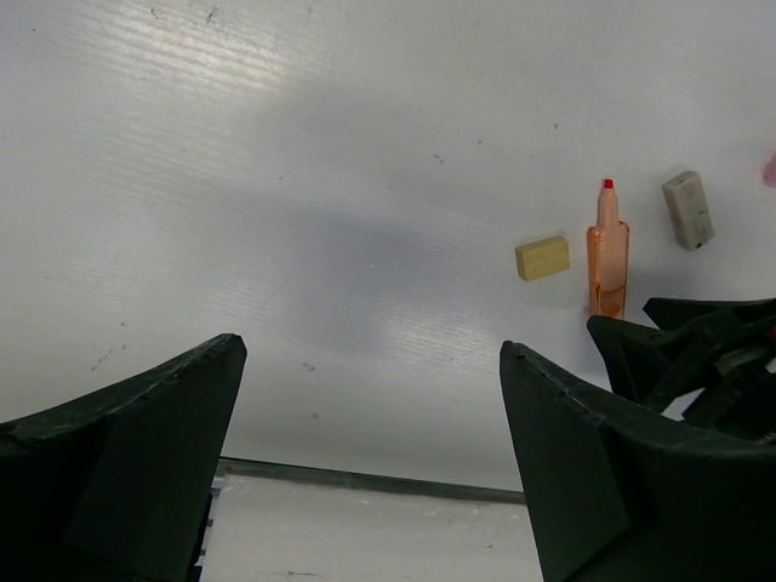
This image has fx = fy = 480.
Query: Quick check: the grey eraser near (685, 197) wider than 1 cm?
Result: yes
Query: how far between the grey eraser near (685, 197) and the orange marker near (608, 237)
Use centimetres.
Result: 6.0 cm
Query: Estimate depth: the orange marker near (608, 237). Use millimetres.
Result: 320 mm
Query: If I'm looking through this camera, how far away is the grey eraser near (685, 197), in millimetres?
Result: 320 mm
